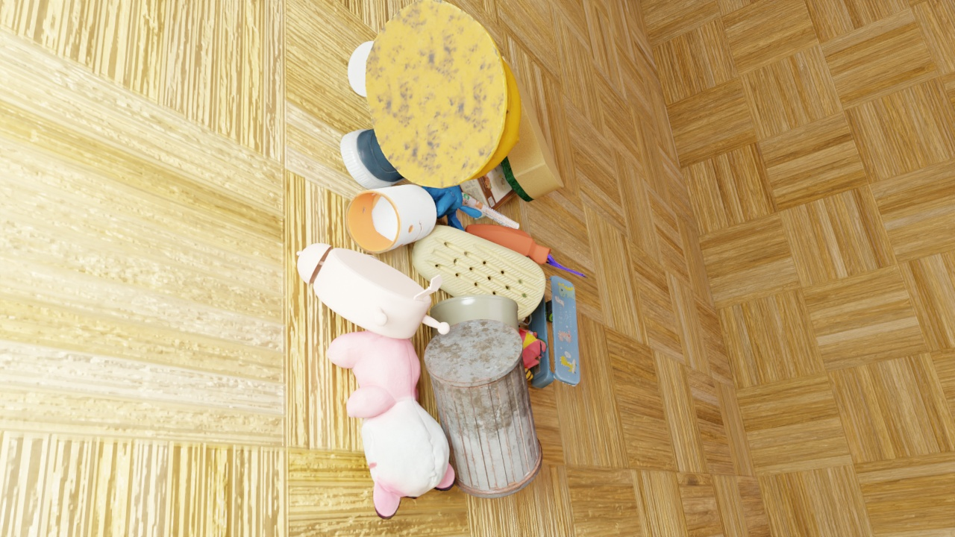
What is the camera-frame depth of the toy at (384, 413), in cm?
80.8
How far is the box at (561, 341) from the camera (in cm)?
125.1
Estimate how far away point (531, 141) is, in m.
1.274
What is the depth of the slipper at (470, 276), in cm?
107.8
